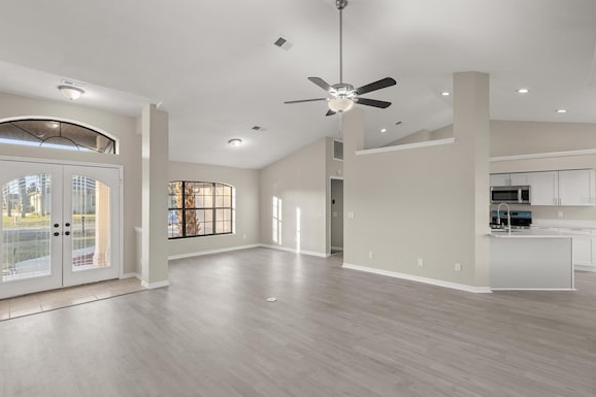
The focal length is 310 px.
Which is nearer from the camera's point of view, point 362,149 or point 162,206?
point 162,206

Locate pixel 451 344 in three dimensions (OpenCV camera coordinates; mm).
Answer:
(1534, 1472, 3154)

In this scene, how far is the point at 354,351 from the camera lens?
9.86 feet

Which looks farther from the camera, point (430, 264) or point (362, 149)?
point (362, 149)

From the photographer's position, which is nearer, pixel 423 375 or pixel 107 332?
pixel 423 375

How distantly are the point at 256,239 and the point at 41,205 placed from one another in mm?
5778

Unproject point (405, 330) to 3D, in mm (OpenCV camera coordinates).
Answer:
(1205, 1482, 3505)

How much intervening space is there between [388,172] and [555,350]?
3677mm

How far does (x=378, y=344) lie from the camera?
315cm

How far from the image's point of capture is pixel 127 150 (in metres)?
5.69

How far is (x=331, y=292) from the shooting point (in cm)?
494

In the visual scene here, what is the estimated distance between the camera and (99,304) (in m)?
4.24

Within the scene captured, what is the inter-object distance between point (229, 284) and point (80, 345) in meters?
2.54

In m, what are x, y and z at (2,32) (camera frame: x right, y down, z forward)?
(-2.92, -1.64, 2.95)

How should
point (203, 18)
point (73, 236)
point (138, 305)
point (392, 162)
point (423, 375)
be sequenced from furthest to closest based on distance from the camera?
1. point (392, 162)
2. point (73, 236)
3. point (138, 305)
4. point (203, 18)
5. point (423, 375)

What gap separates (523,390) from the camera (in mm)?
2408

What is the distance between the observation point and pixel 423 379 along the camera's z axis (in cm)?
254

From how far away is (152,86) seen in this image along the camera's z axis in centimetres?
446

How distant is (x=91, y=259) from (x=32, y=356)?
2696 millimetres

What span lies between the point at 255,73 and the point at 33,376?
14.1ft

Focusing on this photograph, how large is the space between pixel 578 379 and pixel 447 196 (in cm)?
312

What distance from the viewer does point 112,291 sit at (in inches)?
191

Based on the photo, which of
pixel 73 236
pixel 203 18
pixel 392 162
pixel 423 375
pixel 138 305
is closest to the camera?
pixel 423 375
